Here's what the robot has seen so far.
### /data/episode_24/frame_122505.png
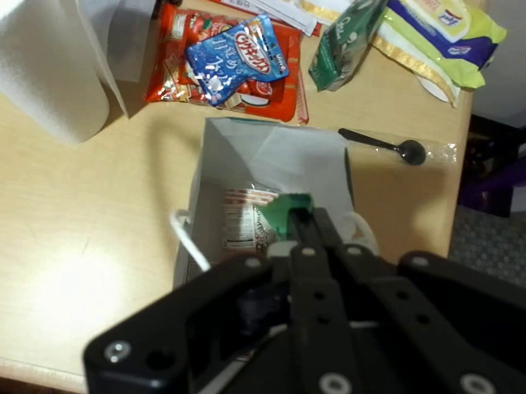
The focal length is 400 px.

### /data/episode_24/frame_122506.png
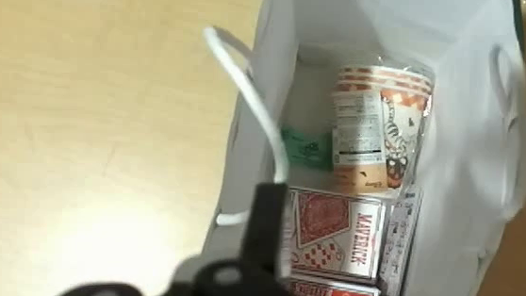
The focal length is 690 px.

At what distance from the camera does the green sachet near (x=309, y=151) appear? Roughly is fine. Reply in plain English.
Seen from the camera, the green sachet near (x=309, y=151) lies at a depth of 519 millimeters.
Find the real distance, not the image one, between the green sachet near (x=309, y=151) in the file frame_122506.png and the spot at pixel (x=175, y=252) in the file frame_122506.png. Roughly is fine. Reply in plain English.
The straight-line distance between the green sachet near (x=309, y=151) in the file frame_122506.png and the spot at pixel (x=175, y=252) in the file frame_122506.png is 133 millimeters.
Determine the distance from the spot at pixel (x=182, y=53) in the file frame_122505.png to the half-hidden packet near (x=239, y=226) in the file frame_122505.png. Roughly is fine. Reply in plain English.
From the spot at pixel (x=182, y=53) in the file frame_122505.png to the half-hidden packet near (x=239, y=226) in the file frame_122505.png it is 241 millimeters.
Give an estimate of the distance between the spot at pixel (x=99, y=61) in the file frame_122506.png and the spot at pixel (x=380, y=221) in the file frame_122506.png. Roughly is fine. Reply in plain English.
The 3D distance between the spot at pixel (x=99, y=61) in the file frame_122506.png and the spot at pixel (x=380, y=221) in the file frame_122506.png comes to 259 millimeters.
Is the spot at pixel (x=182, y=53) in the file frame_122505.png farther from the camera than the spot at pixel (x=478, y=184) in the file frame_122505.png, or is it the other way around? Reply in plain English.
In terms of distance to the camera, between the spot at pixel (x=182, y=53) in the file frame_122505.png and the spot at pixel (x=478, y=184) in the file frame_122505.png the larger belongs to the spot at pixel (x=478, y=184) in the file frame_122505.png.
